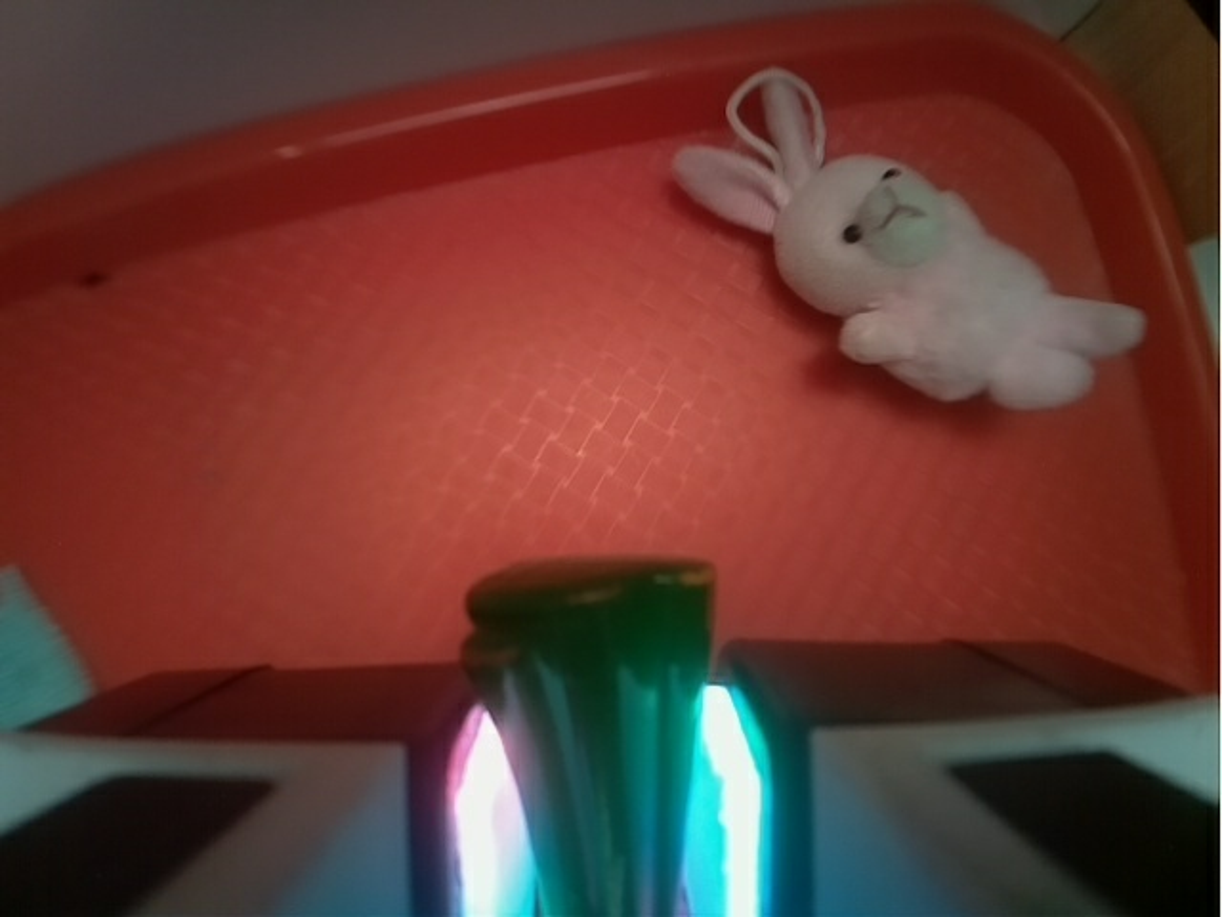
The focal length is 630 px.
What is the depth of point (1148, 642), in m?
0.170
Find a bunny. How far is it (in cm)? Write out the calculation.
Location: (936, 287)
Endpoints: (840, 347), (947, 191)
Size in pixels = sqrt((947 - 840)^2 + (347 - 191)^2) = 189 px
Real size ≈ 4.7 cm
Distance = focal length * real size / size in pixels = 630 * 4.7 / 189 = 15.7 cm
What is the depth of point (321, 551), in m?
0.164
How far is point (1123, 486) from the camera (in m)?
0.173
